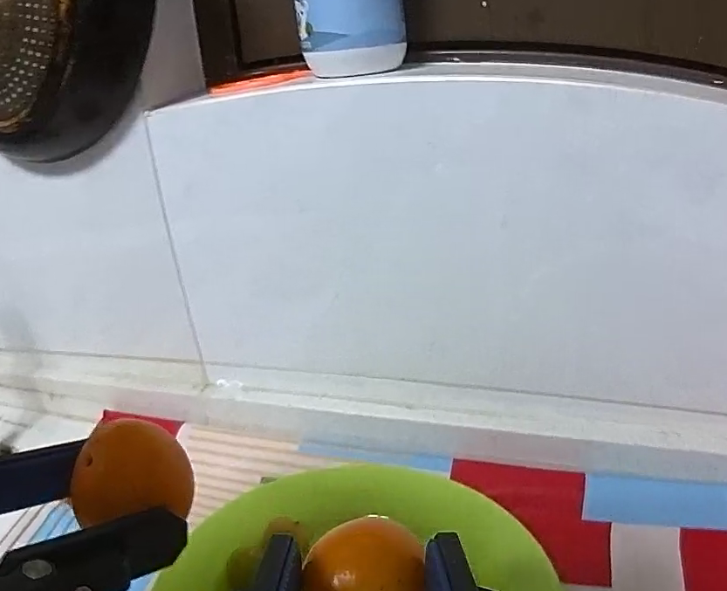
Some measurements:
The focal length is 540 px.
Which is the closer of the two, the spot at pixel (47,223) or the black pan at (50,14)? Between the spot at pixel (47,223) and the black pan at (50,14), the one more in the foreground is the black pan at (50,14).
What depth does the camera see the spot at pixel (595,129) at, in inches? The spot at pixel (595,129) appears at a camera distance of 9.3 in.
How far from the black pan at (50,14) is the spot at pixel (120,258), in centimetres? The spot at pixel (120,258) and the black pan at (50,14) sit about 18.2 cm from each other.
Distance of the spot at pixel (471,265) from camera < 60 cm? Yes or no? yes
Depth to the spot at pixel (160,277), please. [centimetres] In camera coordinates, the spot at pixel (160,277) has a depth of 35.3 cm.
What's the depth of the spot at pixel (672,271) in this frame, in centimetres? The distance between the lens and the spot at pixel (672,271) is 25.2 cm.
